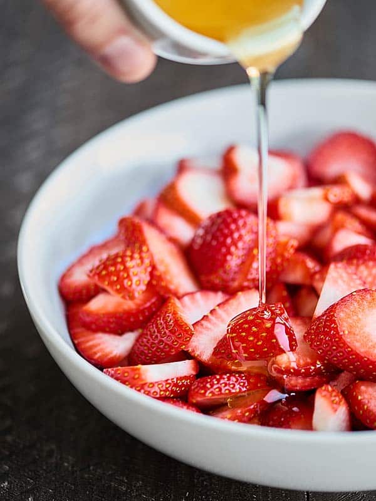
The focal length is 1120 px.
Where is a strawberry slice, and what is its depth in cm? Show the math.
Location: (157, 377)
Edges: (103, 371), (195, 377)
Size in the image = sqrt((195 - 103)^2 + (377 - 371)^2) = 92 px
Physical size ≈ 3.1 cm
Depth = focal length * physical size / size in the image = 1120 * 3.1 / 92 = 37.7 cm
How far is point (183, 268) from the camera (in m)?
0.433
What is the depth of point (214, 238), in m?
0.430
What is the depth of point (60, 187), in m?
0.458
